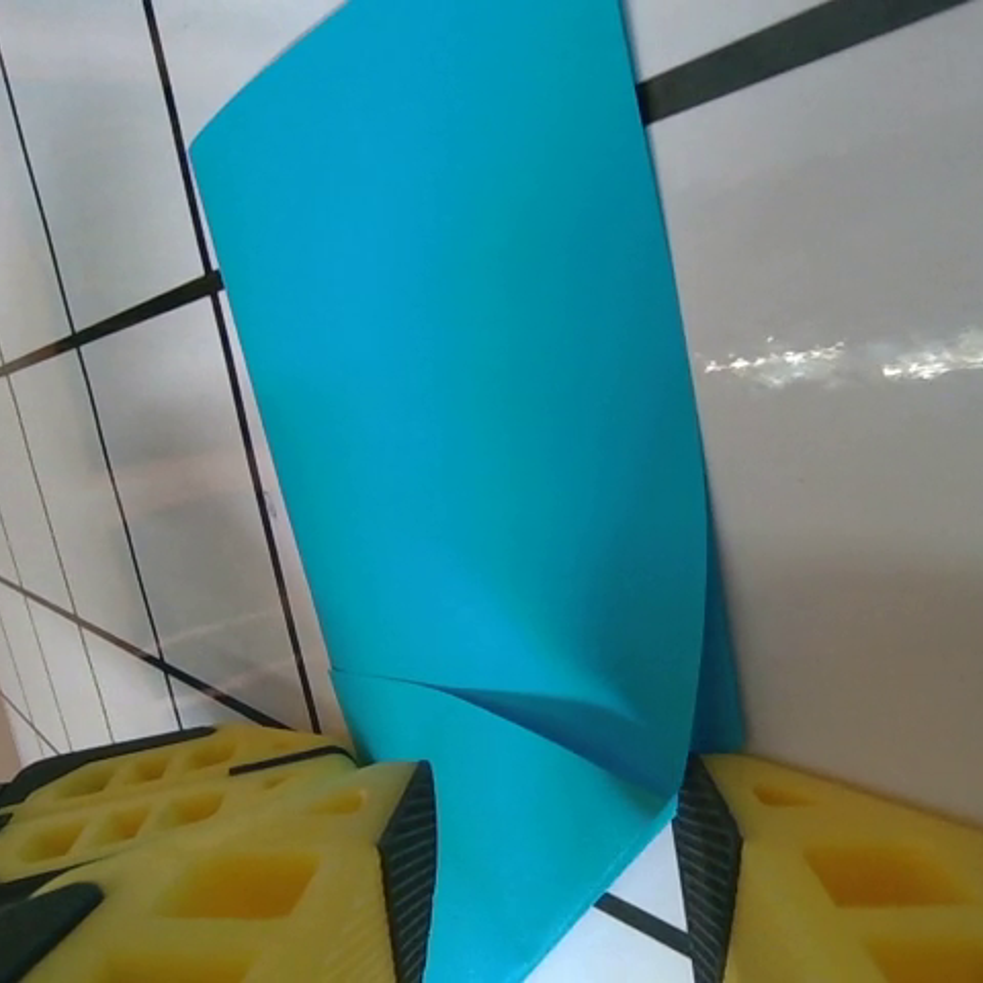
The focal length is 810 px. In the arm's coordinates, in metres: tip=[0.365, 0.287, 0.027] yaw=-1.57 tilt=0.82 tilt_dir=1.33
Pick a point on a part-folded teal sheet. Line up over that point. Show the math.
Part-folded teal sheet: pixel (429, 193)
Where the gripper would land: (626, 755)
Error right in the image ≈ -0.032 m
Error up in the image ≈ 0.068 m
Image right, in the arm's axes = (cos(yaw), sin(yaw)) = (cos(-1.57), sin(-1.57)) = (0.001, -1.000)
Image up, in the arm's axes = (-sin(yaw), cos(yaw)) = (1.000, 0.001)
Move = error right * image right + error up * image up = -0.032 * (0.001, -1.000) + 0.068 * (1.000, 0.001) = (0.068, 0.032) m
Target = tip + move = (0.365, 0.287) + (0.068, 0.032) = (0.433, 0.319) m
Distance to move = sqrt(0.068^2 + 0.032^2) = 0.075 m
Lined up before moving (within 0.02 m)? 0.075 >= 0.02, so no
